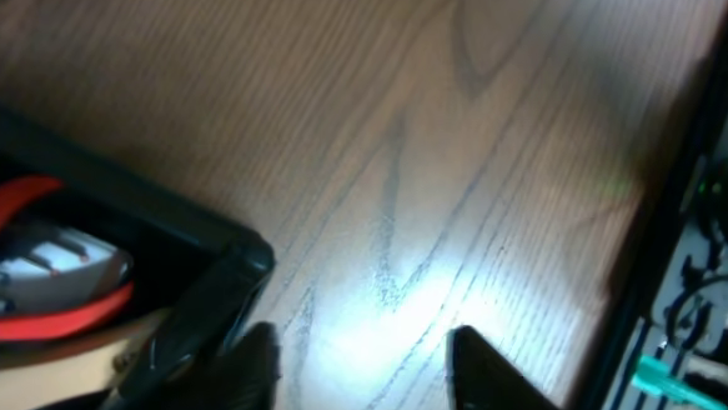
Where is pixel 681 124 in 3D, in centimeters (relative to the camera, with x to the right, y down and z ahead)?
(24.6, -6.2, 30.9)

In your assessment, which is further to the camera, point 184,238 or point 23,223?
point 23,223

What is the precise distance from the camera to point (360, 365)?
0.776ft

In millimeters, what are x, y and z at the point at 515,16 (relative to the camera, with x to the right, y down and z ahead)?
(99, -123, 263)

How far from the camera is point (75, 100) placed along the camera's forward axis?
7.58 inches

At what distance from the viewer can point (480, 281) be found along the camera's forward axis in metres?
0.259

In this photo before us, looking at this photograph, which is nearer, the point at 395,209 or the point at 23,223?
the point at 23,223

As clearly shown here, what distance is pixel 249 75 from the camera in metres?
0.215

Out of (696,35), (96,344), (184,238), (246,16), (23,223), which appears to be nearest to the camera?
(184,238)

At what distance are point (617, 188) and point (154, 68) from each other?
0.308m

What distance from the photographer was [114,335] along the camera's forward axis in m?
0.156

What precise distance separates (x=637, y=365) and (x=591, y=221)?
100mm

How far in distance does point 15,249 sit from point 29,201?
2.9 centimetres

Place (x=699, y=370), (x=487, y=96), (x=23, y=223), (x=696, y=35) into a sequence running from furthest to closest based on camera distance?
(x=696, y=35)
(x=699, y=370)
(x=487, y=96)
(x=23, y=223)

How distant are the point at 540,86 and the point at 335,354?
0.216 metres

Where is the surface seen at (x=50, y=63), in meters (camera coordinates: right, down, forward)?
(-0.148, -0.067, 0.189)

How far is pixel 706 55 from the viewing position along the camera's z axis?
1.035ft

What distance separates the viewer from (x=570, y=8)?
276mm

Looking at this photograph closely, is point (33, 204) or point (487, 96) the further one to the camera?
point (487, 96)

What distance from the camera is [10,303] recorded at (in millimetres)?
180

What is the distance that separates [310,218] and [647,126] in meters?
0.261

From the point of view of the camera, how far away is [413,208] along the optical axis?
24.4 cm

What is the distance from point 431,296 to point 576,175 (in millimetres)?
135
